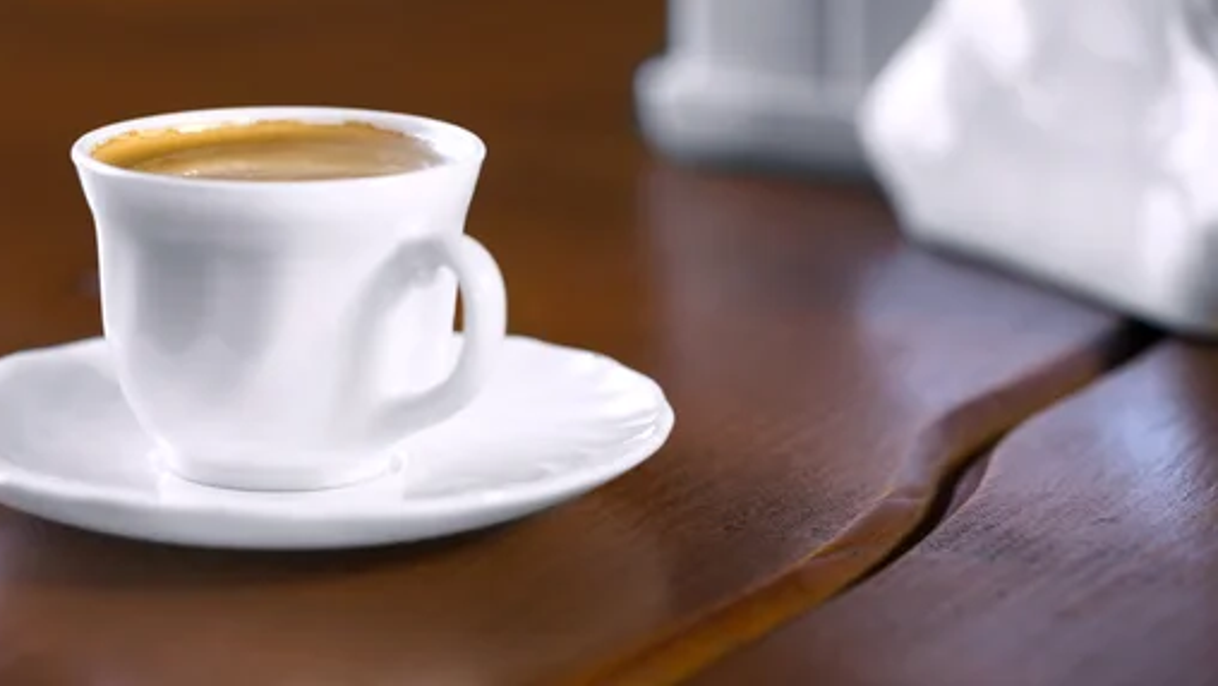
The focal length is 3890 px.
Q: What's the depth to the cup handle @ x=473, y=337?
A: 27.6 inches
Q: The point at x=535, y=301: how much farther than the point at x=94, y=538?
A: 7.9 inches
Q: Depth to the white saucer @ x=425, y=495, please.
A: 28.0 inches
